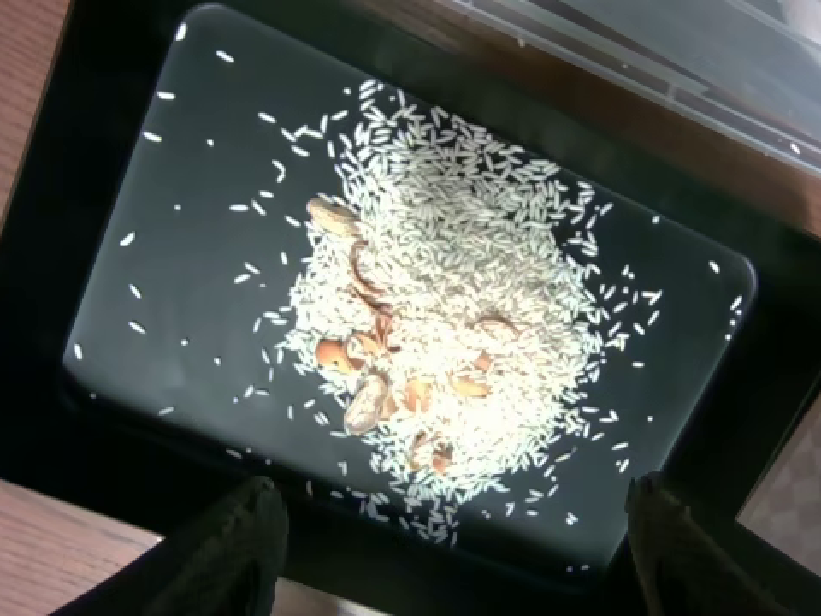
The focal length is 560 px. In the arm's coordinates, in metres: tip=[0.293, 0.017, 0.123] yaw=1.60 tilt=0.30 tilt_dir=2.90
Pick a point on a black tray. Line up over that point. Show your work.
Black tray: pixel (94, 459)
Where the gripper would land: (421, 341)
Error right in the image: about -0.123 m
Error up in the image: about -0.043 m
Image right, in the arm's axes = (cos(yaw), sin(yaw)) = (cos(1.60), sin(1.60)) = (-0.029, 1.000)
Image up, in the arm's axes = (-sin(yaw), cos(yaw)) = (-1.000, -0.029)
Move = error right * image right + error up * image up = -0.123 * (-0.029, 1.000) + (-0.043) * (-1.000, -0.029) = (0.047, -0.122) m
New position = tip + move = (0.293, 0.017) + (0.047, -0.122) = (0.340, -0.105) m
Distance to move = sqrt(0.047^2 + (-0.122)^2) = 0.131 m
Already lined up (within 0.02 m)? 0.131 >= 0.02, so no
